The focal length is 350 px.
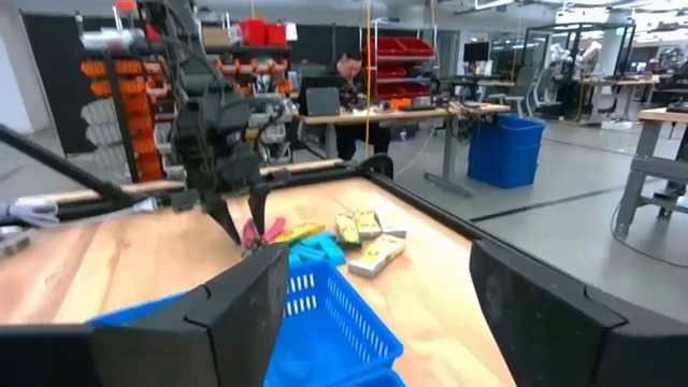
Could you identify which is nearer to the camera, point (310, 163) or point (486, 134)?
point (310, 163)

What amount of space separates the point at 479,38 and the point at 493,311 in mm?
6444

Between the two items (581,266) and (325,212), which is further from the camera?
(581,266)

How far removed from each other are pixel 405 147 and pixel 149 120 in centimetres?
297.1

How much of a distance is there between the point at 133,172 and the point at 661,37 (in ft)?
22.18

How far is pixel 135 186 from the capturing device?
0.79 metres

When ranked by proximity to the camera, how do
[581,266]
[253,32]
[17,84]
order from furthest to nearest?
1. [17,84]
2. [253,32]
3. [581,266]

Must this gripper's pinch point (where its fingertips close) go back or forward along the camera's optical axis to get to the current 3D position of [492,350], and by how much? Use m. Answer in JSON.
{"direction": "forward", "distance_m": 0.214}

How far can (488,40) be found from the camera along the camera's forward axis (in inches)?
218.75

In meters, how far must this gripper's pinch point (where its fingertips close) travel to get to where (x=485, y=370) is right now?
0.26

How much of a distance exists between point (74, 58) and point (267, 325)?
4514 millimetres

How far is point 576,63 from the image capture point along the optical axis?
521.6 centimetres

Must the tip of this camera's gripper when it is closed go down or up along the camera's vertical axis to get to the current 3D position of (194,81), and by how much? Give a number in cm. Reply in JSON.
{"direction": "up", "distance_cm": 19.5}

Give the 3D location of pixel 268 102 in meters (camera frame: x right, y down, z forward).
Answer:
(-0.503, -0.609, 2.277)

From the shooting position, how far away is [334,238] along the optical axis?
54.4 centimetres

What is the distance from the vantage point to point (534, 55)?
540.3 cm

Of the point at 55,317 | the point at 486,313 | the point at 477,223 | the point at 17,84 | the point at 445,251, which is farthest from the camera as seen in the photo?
the point at 17,84

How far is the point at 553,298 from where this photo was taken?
69 millimetres

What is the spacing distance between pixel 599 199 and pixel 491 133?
1078 mm

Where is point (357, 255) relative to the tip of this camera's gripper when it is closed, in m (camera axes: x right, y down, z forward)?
(0.008, 0.069, 0.397)

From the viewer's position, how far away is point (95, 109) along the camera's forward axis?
2418 mm

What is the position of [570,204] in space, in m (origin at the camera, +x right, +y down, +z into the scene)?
(1.915, 0.080, 2.921)

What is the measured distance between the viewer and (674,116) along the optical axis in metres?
1.95

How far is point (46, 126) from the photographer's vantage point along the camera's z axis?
4235mm

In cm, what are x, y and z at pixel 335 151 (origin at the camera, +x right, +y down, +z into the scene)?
(-7.3, -36.9, 289.6)

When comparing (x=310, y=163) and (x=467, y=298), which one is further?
(x=310, y=163)

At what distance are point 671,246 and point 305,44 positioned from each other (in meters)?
4.54
